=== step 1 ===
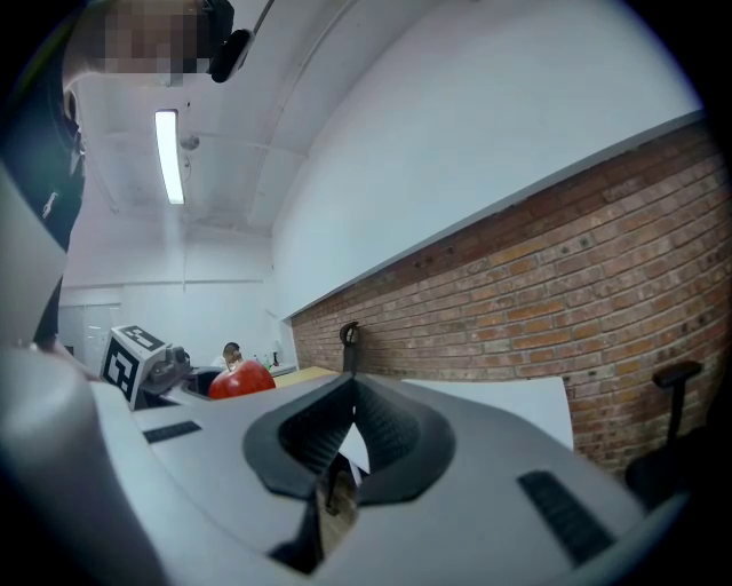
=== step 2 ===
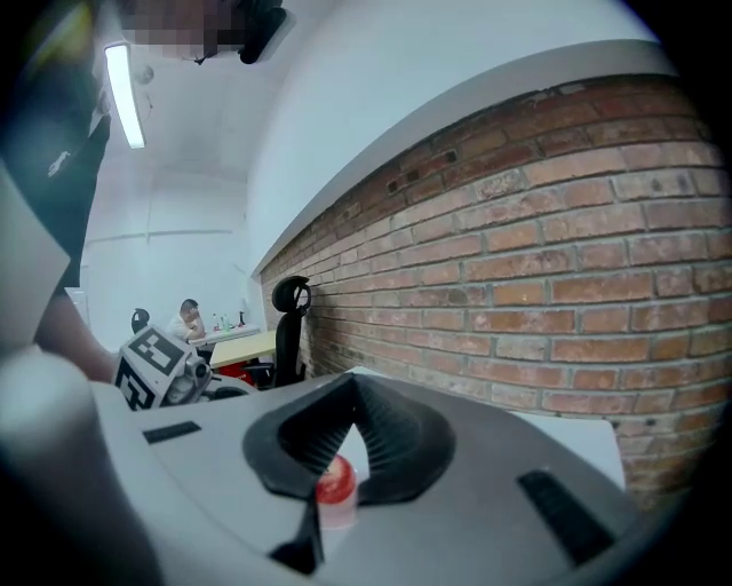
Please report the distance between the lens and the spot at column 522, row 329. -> 0.27 m
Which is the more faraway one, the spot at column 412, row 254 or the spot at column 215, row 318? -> the spot at column 215, row 318
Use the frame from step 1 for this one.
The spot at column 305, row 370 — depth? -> 1.71 m
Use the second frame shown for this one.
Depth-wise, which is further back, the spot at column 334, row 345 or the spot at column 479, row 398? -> the spot at column 334, row 345
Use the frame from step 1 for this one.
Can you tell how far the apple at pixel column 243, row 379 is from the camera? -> 0.15 m
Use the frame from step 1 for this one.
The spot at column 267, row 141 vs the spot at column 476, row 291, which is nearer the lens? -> the spot at column 476, row 291
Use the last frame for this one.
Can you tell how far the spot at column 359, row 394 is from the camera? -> 0.10 m
